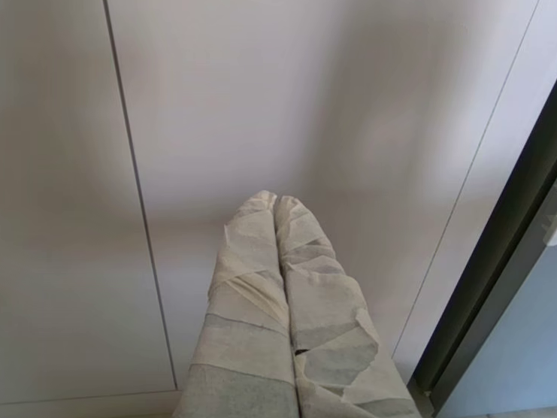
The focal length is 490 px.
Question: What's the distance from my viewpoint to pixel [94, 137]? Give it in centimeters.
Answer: Pixel [94, 137] sits 58.3 cm from the camera.

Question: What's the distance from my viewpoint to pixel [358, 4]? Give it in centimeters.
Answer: Pixel [358, 4] sits 54.0 cm from the camera.

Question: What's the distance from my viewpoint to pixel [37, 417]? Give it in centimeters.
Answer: Pixel [37, 417] sits 100.4 cm from the camera.

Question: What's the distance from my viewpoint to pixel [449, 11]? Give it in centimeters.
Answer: Pixel [449, 11] sits 56.7 cm from the camera.

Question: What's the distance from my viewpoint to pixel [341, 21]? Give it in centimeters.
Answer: Pixel [341, 21] sits 54.8 cm from the camera.

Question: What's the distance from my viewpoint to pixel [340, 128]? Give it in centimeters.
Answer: Pixel [340, 128] sits 64.2 cm from the camera.

